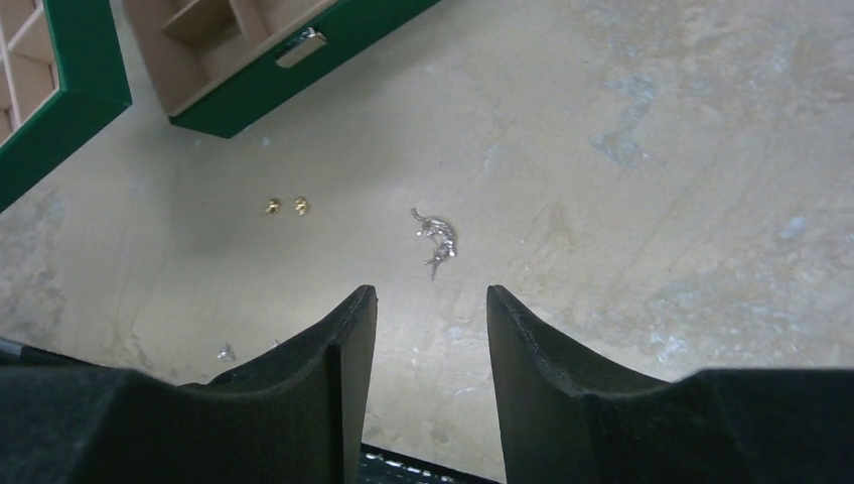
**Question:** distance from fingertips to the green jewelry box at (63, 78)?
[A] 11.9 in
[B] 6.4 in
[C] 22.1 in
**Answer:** [B] 6.4 in

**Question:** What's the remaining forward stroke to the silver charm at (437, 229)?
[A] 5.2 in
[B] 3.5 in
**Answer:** [A] 5.2 in

